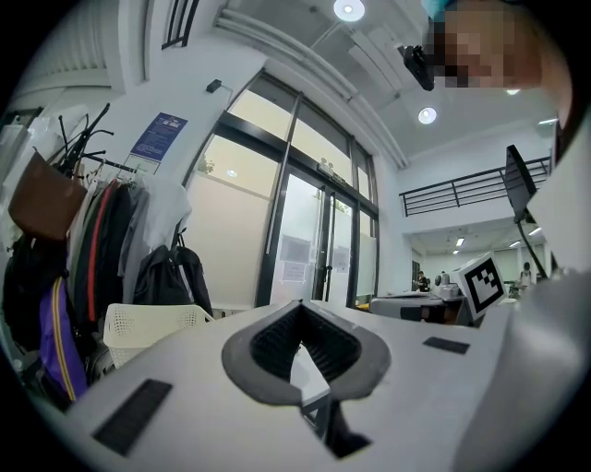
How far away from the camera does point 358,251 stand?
92.26 inches

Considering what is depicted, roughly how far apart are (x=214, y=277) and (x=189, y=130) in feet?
4.29

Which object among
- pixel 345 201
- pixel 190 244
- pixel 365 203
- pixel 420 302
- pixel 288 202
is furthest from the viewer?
pixel 365 203

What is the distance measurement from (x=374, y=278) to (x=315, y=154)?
109.35 inches

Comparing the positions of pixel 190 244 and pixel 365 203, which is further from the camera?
pixel 365 203

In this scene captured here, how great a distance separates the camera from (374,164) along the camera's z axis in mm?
3445

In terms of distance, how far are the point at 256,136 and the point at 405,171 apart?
4.68m

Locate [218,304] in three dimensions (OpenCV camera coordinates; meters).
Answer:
(-0.757, 0.686, 1.130)

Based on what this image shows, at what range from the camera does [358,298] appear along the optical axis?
92.91 inches

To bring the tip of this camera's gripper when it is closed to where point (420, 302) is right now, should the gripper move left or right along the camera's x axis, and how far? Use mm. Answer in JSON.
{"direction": "right", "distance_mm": 146}

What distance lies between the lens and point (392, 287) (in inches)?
104.35

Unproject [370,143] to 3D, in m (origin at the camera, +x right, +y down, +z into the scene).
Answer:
(1.974, -2.446, 3.162)

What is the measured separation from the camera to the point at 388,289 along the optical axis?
256.1cm

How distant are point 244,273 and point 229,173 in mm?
1064

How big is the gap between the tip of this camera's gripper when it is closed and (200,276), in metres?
0.85

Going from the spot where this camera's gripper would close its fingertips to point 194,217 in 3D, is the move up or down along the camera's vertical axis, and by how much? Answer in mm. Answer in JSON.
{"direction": "up", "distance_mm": 197}

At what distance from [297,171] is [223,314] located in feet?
6.34

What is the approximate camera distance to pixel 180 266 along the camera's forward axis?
25.14 inches

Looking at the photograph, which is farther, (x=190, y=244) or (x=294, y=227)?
(x=294, y=227)

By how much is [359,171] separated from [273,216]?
2673mm

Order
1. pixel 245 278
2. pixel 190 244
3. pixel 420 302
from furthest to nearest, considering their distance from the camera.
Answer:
pixel 245 278 > pixel 190 244 > pixel 420 302

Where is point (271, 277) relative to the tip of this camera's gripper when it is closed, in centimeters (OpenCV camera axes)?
(-28.5, 42.5, 130.4)

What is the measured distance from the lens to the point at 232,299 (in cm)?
120.9

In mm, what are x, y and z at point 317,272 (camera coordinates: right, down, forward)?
(251, 527, 1793)

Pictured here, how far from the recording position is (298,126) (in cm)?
203.4

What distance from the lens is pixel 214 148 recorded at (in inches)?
49.97
